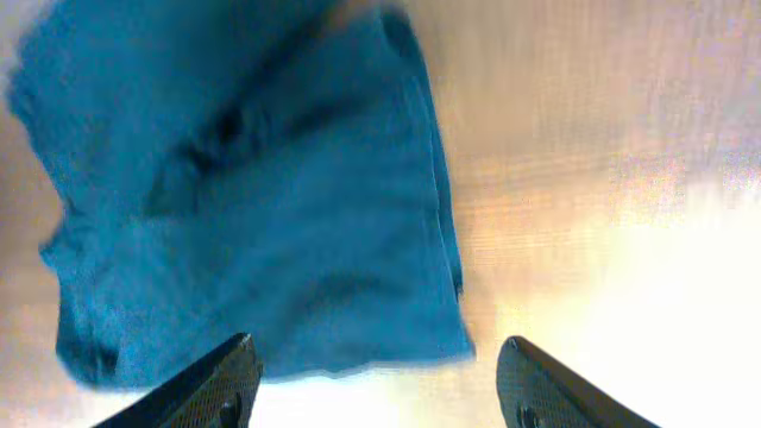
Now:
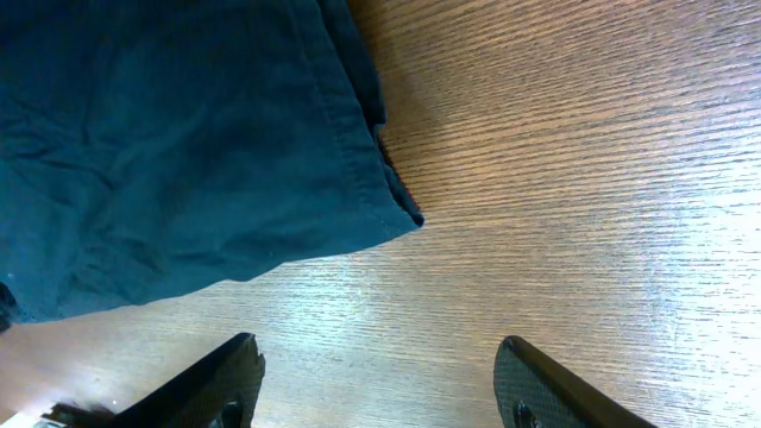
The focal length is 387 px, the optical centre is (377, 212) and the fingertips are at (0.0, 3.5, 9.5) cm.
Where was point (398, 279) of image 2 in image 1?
[449, 391]
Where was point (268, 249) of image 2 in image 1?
[362, 354]
